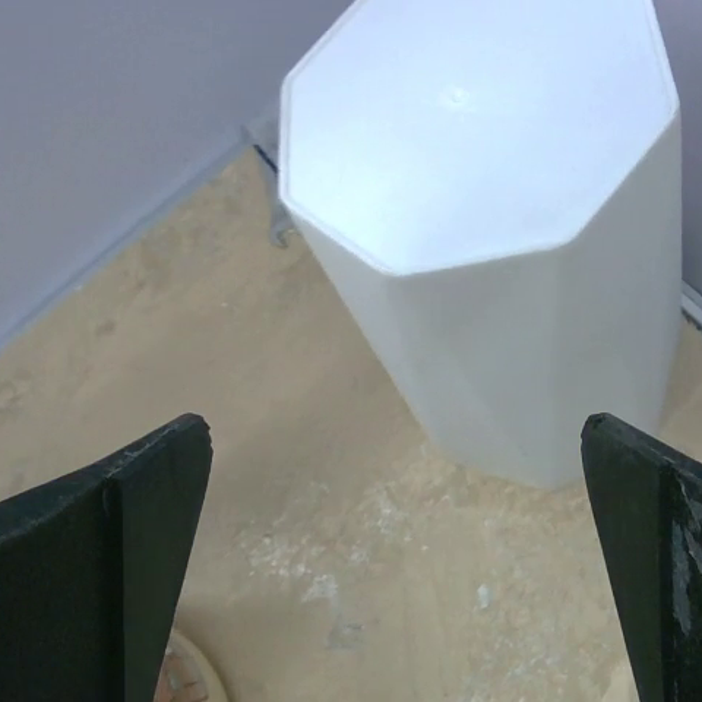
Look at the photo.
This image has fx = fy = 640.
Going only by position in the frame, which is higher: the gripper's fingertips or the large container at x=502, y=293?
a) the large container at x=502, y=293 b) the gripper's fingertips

a

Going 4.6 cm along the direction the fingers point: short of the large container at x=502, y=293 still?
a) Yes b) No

a

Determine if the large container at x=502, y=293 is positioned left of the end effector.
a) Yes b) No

b

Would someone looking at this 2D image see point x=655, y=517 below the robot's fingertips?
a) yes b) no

a

